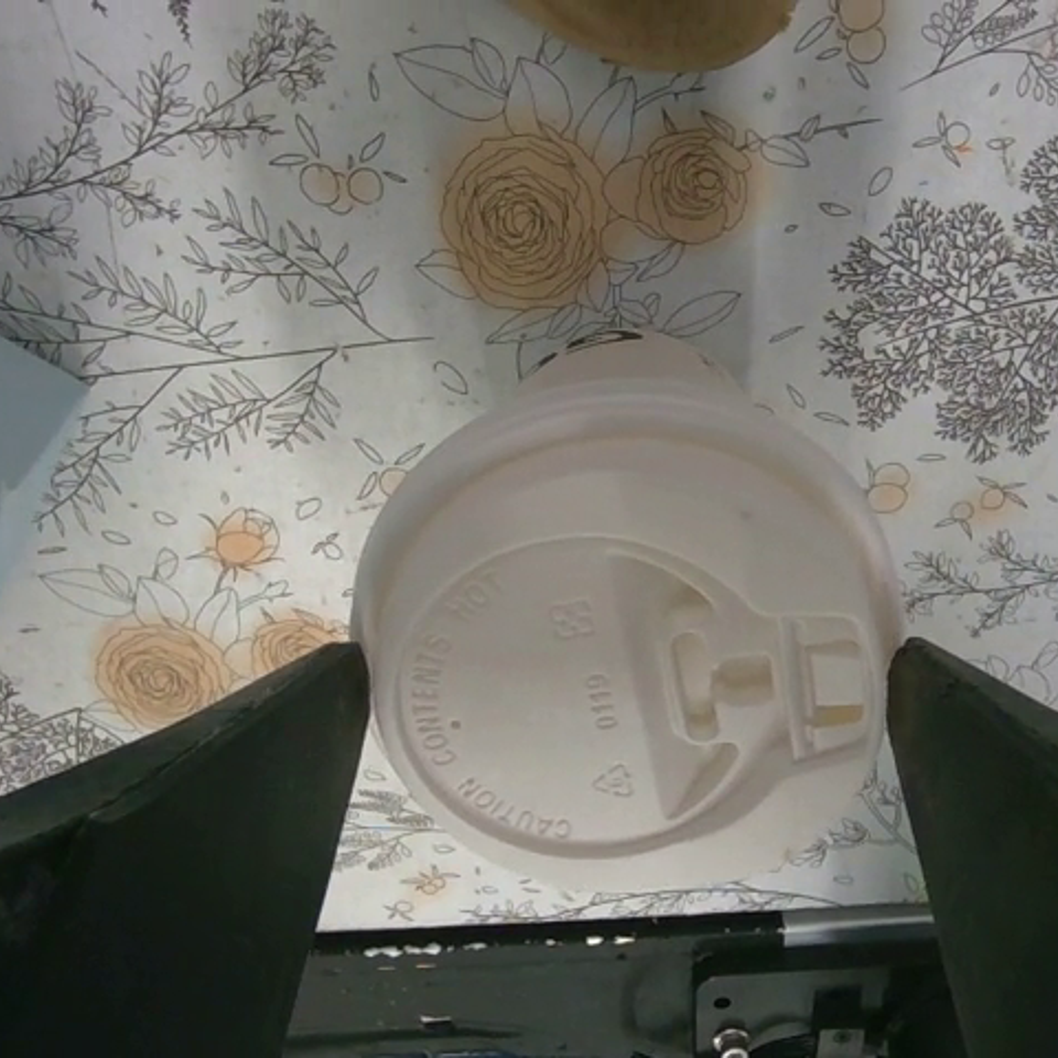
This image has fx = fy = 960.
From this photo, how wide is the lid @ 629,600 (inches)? about 3.0 in
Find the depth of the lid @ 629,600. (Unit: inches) about 5.1 in
